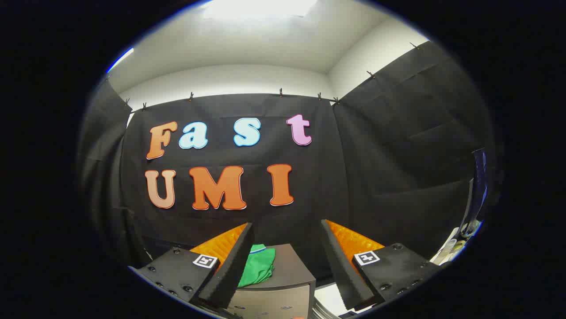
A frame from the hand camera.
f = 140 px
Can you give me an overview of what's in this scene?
A two-fingered gripper with orange pads points toward a piece of furniture with green fabric on it. Behind it, black curtains hang on the walls with large colourful letters spelling "Fast UMI". The view is circular, as if through a fisheye lens, and a bright light shines overhead.
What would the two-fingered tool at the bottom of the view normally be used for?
Grasping and holding objects
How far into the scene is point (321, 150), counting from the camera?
43.7 inches
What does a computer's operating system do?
It manages the computer's hardware and lets other programs run on it.
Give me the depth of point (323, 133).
45.0 inches
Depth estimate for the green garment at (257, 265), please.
13.0 inches
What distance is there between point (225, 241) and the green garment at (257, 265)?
15.3 inches
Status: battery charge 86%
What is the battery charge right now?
The battery charge is 86%.
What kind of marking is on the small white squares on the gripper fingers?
They carry black-and-white square patterns that look like tracking markers.
